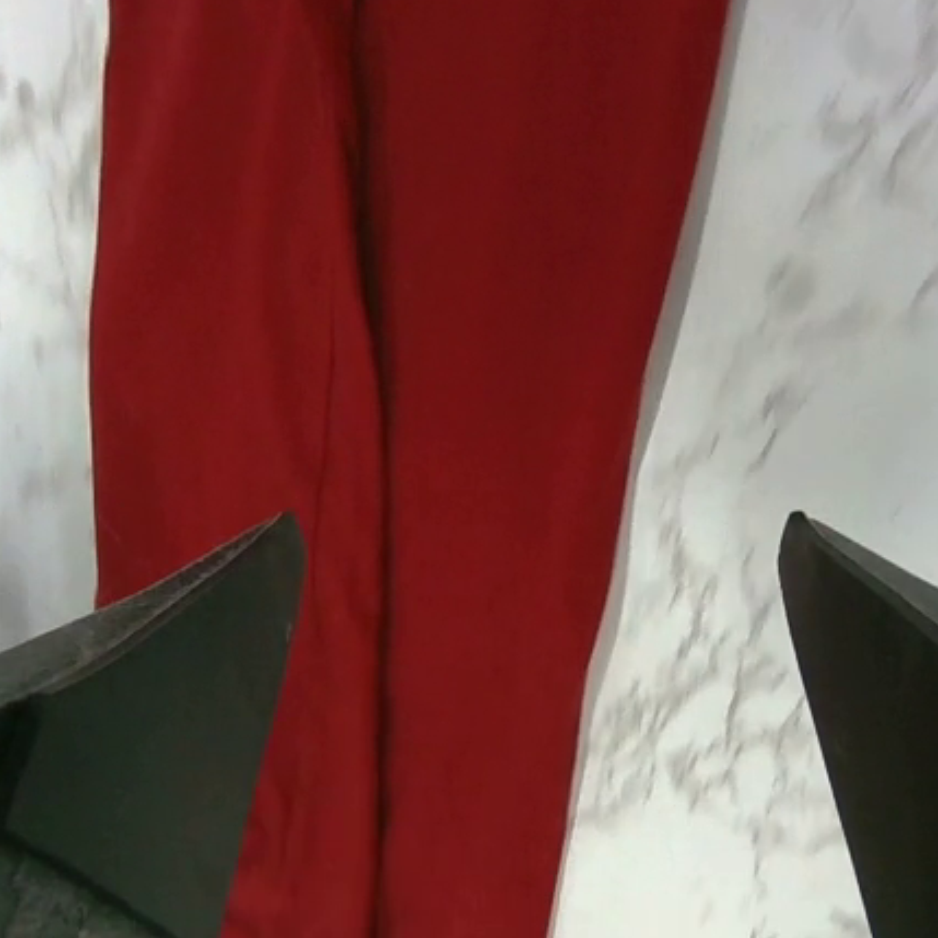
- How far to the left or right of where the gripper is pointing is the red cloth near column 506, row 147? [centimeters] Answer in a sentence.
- Measured sideways from the fingers, the position of the red cloth near column 506, row 147 is 1 cm left.
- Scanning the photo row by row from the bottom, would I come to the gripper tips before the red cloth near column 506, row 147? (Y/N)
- Y.
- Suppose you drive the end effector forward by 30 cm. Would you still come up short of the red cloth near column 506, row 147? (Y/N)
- N
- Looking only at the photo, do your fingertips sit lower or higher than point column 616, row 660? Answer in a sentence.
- In the photo, the fingertips appear higher than point column 616, row 660.
